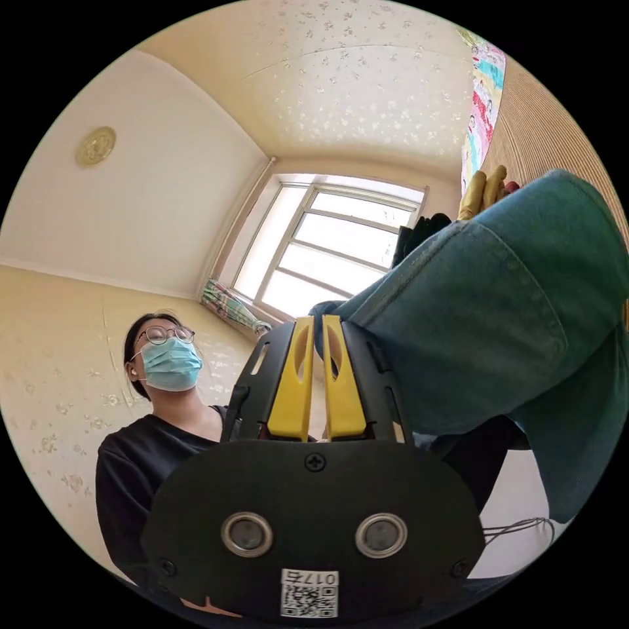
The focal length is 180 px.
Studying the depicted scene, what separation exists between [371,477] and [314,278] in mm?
1973

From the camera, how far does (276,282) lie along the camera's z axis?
217.6cm

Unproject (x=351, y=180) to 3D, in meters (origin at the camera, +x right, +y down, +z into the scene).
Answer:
(0.434, -1.586, 1.717)

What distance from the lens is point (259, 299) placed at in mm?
2233

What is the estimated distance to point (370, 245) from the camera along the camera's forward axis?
171.9 cm

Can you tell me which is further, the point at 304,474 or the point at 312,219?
the point at 312,219

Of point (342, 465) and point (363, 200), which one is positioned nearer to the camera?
point (342, 465)

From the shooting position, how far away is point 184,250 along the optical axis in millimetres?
1880

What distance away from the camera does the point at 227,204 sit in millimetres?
2064

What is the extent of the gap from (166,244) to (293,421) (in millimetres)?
2494

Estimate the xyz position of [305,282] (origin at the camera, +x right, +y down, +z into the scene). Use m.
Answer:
(-0.086, -0.410, 1.994)

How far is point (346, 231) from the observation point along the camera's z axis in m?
1.85

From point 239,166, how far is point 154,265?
1.68 meters

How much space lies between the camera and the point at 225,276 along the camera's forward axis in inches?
94.19

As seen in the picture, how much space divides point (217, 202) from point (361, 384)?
2.73m

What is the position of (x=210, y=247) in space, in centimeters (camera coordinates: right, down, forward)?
(-142.8, -100.6, 220.2)

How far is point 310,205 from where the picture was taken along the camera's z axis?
2134mm

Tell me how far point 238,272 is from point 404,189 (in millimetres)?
2358

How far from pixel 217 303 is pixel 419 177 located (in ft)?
8.87

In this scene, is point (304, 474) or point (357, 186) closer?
point (304, 474)

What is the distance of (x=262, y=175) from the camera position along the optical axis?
213.7 centimetres
